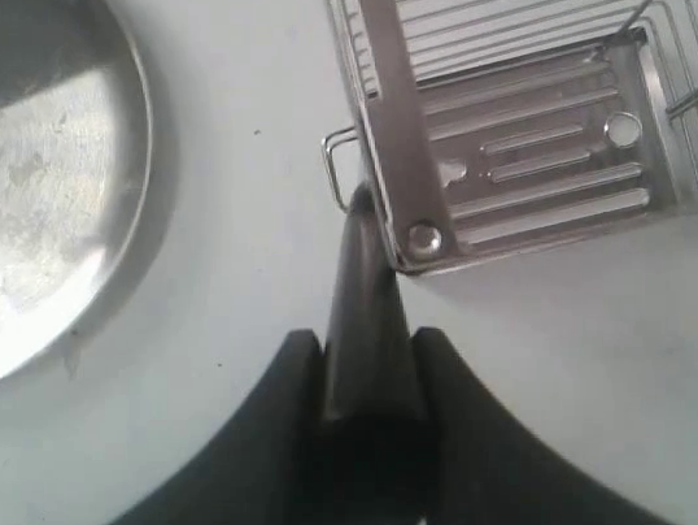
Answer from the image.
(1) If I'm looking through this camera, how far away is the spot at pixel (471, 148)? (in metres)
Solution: 0.34 metres.
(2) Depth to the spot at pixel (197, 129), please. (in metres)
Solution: 0.34 metres.
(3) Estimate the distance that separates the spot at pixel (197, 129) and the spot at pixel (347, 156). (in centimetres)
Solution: 8 centimetres.
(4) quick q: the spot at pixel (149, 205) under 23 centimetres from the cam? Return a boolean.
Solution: False
